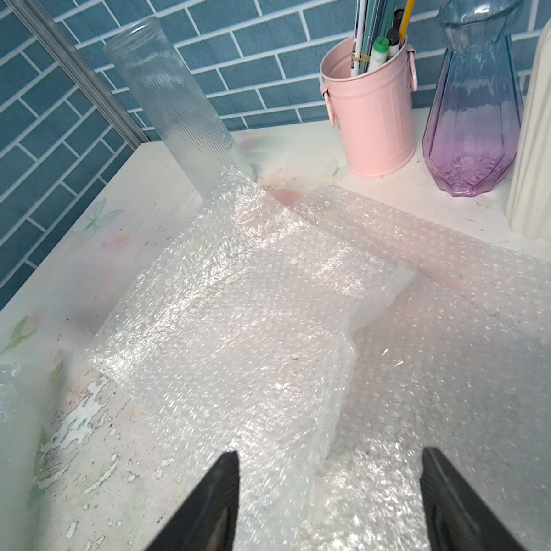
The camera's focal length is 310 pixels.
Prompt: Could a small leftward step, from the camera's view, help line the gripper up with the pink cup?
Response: no

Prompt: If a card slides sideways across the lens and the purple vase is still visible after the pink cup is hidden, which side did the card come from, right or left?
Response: left

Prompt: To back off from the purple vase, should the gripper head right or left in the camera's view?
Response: left

